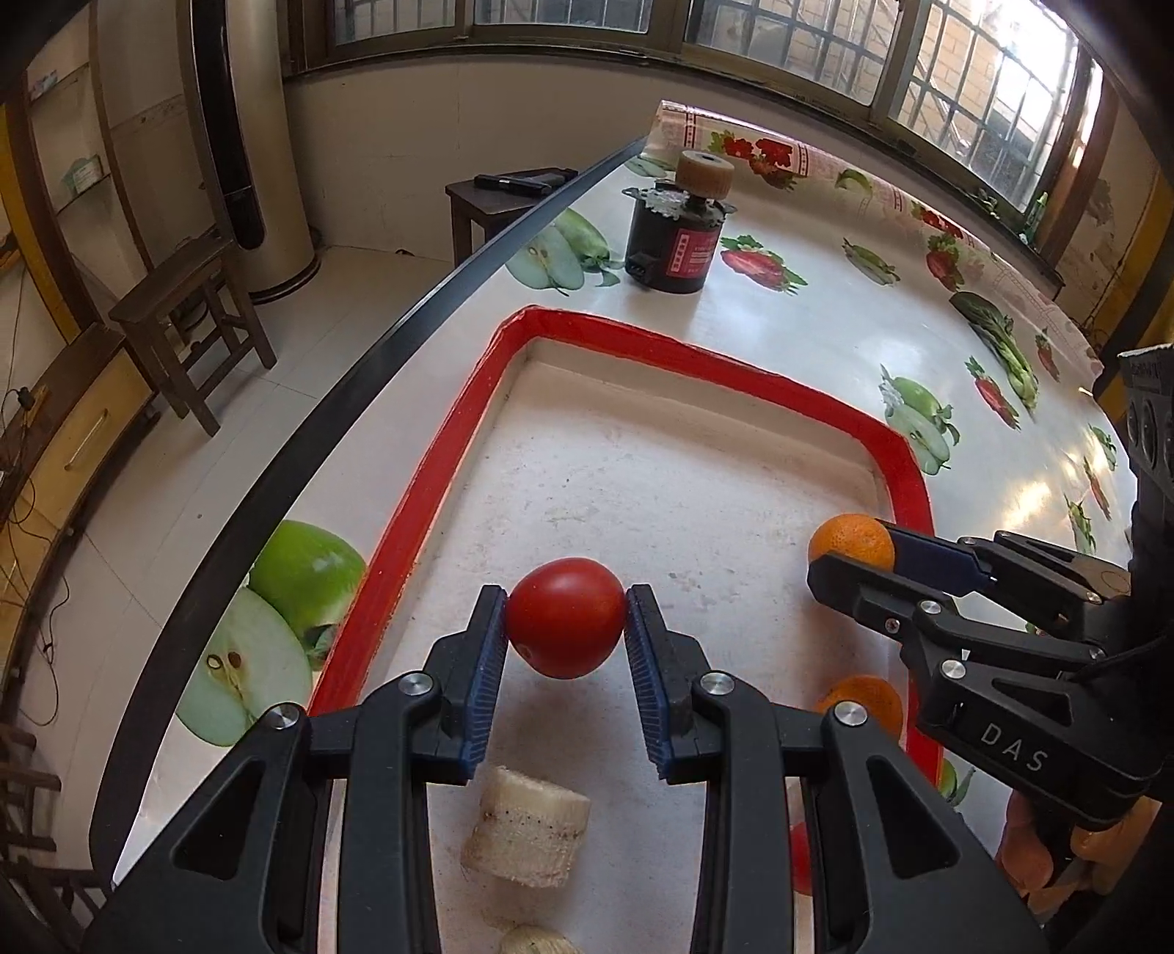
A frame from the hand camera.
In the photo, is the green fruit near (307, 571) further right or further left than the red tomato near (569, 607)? left
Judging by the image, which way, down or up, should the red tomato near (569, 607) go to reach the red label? up
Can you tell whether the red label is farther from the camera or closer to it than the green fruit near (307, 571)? farther
